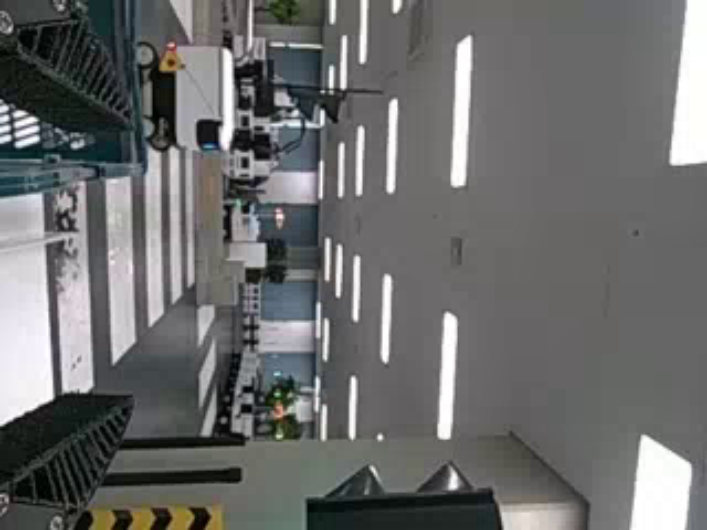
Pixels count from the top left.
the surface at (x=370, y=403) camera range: 779 cm.
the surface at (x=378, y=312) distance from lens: 725 cm.
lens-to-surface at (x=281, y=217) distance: 1106 cm.
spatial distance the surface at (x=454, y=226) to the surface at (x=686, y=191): 248 cm.
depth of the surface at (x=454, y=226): 449 cm.
